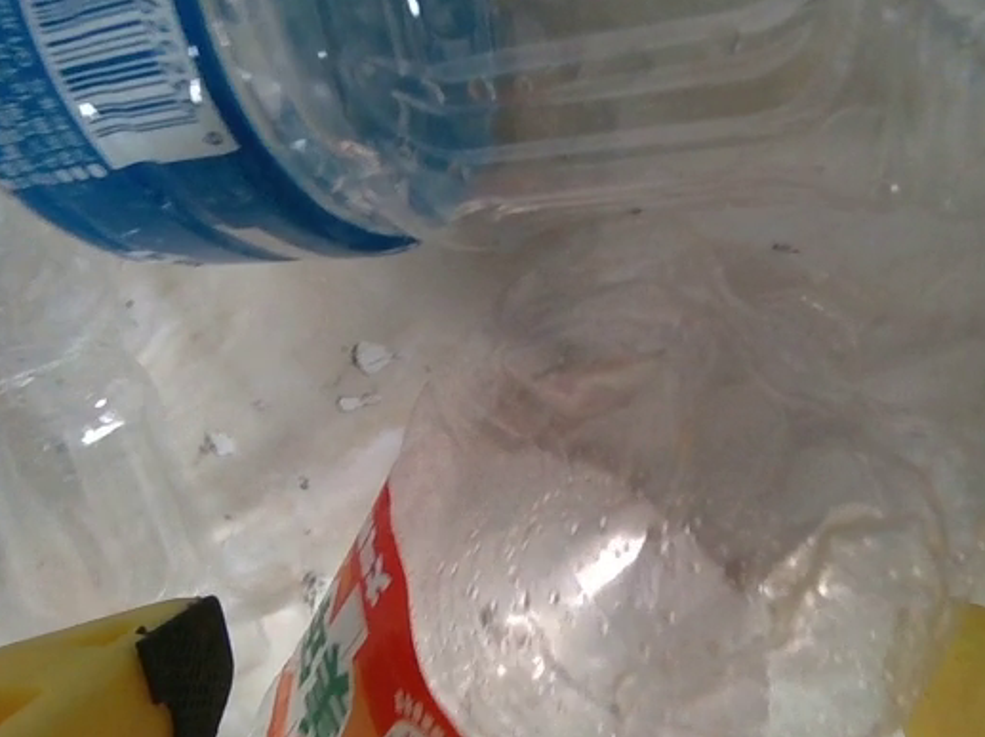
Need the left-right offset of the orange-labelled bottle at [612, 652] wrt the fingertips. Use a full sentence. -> Centering the tool tip on the orange-labelled bottle at [612, 652] calls for a sideways translation of 0.5 cm right.
